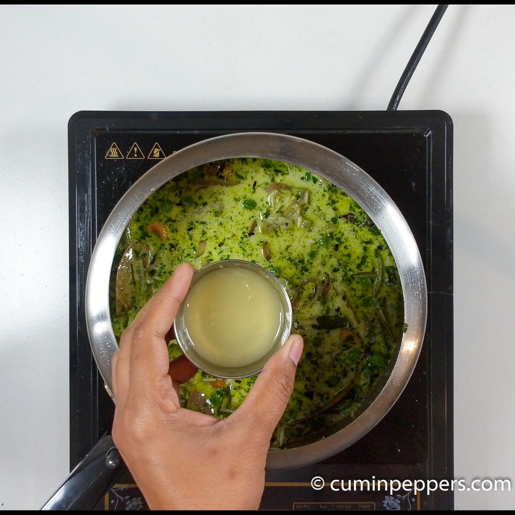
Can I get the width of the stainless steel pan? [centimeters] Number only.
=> 22.6
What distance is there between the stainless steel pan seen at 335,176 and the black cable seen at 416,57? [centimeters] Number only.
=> 14.1
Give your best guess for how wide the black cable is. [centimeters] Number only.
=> 0.7
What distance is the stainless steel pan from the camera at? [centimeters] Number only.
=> 46.3
